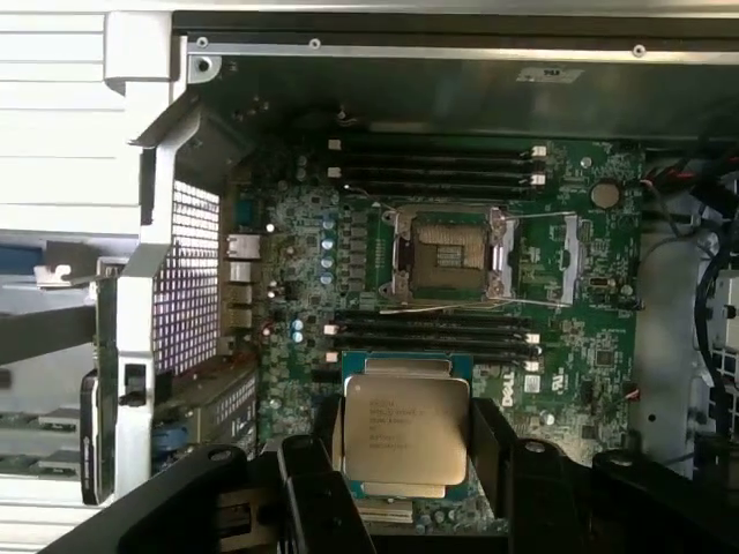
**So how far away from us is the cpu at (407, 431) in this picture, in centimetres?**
Around 13.8 centimetres

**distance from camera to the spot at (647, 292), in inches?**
Around 13.8 inches

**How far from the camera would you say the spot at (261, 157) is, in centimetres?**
Around 35.3 centimetres

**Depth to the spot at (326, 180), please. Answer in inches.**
Around 13.8 inches

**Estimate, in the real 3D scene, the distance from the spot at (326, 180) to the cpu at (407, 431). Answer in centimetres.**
Around 24.9 centimetres

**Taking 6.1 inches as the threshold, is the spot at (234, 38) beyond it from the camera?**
Yes

